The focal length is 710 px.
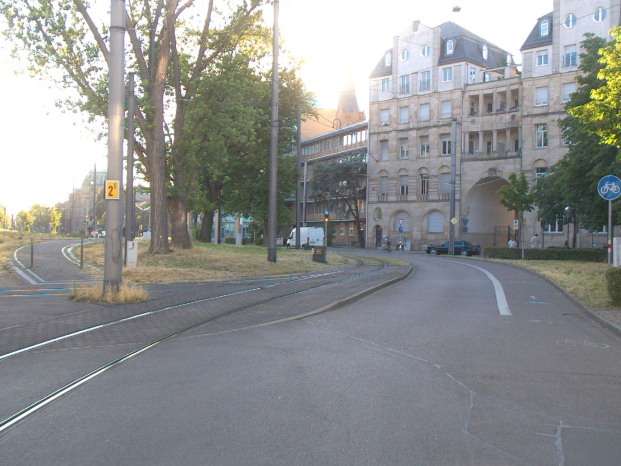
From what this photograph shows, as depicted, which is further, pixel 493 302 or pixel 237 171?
pixel 237 171

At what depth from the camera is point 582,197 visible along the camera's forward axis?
40.1 m

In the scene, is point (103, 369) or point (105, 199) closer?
point (103, 369)

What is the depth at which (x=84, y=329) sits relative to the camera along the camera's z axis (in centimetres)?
1180

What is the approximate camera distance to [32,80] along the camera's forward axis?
128ft

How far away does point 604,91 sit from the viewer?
18302mm

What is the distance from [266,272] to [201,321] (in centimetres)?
1430

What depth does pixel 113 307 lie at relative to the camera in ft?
50.2

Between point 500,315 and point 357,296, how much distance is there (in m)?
4.06

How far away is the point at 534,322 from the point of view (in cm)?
1448

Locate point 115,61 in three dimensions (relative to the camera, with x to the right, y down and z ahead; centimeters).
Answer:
(-434, -363, 1583)

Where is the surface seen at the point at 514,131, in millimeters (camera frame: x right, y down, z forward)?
(22024, -10474, 75556)

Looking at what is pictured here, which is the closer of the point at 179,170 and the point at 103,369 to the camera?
the point at 103,369

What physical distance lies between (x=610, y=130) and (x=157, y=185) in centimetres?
1745

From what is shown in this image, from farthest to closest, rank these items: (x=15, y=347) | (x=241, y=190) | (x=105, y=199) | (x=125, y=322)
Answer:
(x=241, y=190) → (x=105, y=199) → (x=125, y=322) → (x=15, y=347)

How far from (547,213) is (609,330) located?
129 feet

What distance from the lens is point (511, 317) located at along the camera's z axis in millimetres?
15440

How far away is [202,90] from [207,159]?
347cm

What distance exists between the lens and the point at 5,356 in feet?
30.3

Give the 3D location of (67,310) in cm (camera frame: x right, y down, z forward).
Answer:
(-486, 149, 1427)

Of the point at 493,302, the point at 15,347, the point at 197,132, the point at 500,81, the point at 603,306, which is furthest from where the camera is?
the point at 500,81

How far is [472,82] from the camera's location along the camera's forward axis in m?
78.4

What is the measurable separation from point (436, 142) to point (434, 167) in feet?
8.95
